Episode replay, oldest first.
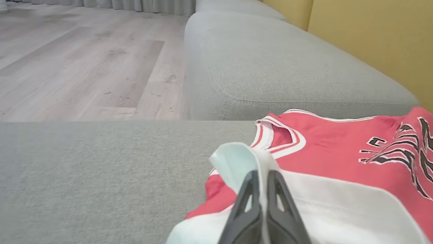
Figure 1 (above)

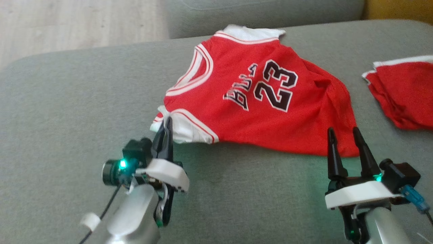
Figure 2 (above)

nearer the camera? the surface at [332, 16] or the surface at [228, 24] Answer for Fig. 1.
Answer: The surface at [228, 24].
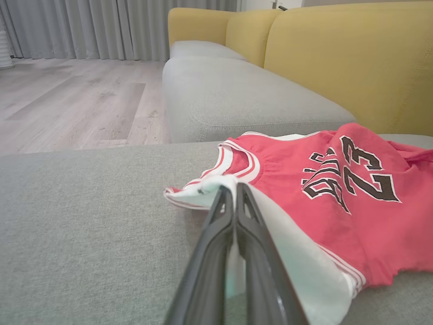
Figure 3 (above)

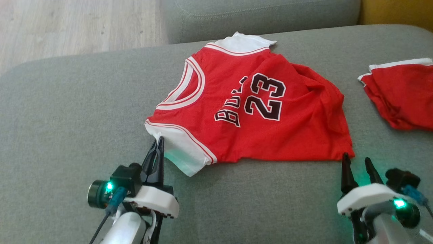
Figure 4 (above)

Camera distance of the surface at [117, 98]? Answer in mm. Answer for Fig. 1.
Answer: Roughly 1270 mm.
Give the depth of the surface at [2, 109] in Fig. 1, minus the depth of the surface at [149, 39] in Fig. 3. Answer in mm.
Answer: -2058 mm.
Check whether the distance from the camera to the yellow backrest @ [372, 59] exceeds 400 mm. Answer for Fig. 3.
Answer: Yes.
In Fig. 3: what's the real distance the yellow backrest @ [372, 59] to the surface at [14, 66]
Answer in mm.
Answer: Roughly 3353 mm.
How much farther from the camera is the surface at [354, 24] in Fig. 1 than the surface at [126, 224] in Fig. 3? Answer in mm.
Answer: 802 mm.
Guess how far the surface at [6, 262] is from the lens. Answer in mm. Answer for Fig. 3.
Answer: Roughly 179 mm.
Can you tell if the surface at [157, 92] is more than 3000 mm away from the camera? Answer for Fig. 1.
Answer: No.
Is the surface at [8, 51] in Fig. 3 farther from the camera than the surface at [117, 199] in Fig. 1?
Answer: Yes.
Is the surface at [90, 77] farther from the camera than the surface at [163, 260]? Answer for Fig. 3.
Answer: Yes.
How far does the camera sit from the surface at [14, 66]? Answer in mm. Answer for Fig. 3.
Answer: Roughly 2509 mm.
